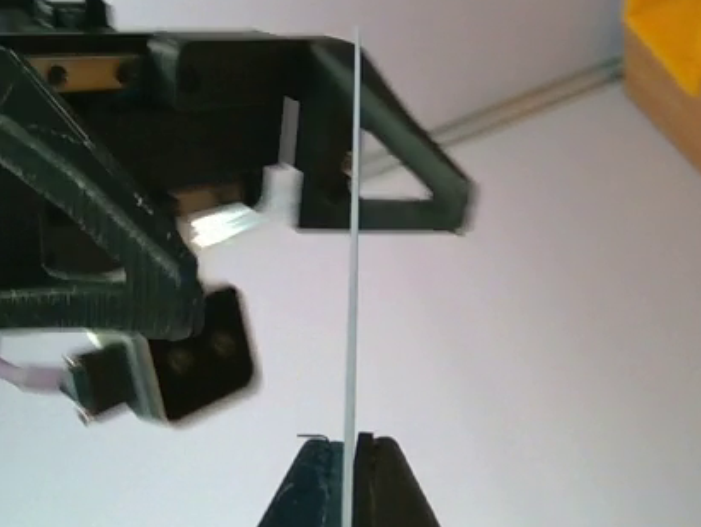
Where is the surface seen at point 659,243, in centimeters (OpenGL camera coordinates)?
(34.5, 2.3, -74.5)

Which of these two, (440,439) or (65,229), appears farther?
(440,439)

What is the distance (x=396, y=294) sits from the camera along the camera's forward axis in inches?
31.13

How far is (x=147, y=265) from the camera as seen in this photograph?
12.1 cm

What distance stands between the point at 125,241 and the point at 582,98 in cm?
89.0

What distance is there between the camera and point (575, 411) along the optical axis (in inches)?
25.81

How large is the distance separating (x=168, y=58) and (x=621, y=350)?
2.010 ft

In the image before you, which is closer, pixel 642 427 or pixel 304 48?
pixel 304 48

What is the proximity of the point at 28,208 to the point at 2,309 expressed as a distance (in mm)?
24

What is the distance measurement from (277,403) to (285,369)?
1.65 inches

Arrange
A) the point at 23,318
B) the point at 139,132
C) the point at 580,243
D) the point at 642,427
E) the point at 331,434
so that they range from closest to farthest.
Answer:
1. the point at 23,318
2. the point at 139,132
3. the point at 642,427
4. the point at 331,434
5. the point at 580,243

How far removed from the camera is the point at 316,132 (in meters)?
0.219

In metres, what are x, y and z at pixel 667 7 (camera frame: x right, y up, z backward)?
(0.301, 0.243, -0.623)

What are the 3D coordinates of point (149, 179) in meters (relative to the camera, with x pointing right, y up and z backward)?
(-0.061, 0.025, -0.202)

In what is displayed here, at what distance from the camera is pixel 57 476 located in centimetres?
75.4

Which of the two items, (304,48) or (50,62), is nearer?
(50,62)

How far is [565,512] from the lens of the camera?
1.981ft

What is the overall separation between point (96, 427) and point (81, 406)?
2.011 feet

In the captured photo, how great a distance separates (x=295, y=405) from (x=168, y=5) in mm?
450

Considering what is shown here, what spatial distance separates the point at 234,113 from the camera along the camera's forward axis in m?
0.215

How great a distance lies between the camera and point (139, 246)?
12.0 centimetres

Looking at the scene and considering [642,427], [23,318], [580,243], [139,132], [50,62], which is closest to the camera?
[23,318]

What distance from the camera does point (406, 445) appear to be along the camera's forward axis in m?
0.676
